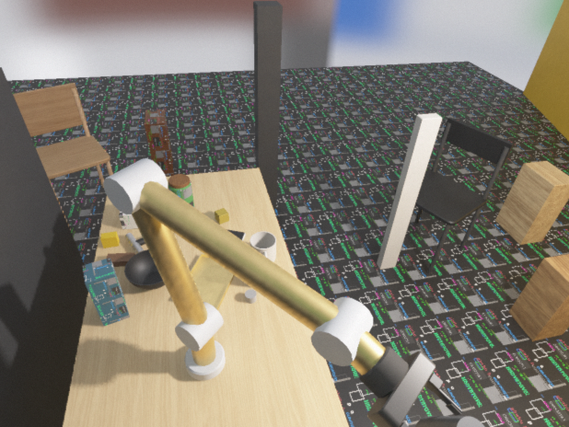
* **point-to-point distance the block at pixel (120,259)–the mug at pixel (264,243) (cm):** 48
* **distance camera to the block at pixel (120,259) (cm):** 127
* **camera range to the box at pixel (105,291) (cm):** 102
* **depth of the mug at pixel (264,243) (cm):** 135
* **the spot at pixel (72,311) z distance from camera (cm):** 166
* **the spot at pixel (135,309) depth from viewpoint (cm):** 114
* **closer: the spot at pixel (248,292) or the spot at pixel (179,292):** spot at pixel (179,292)
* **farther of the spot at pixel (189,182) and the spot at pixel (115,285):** spot at pixel (189,182)
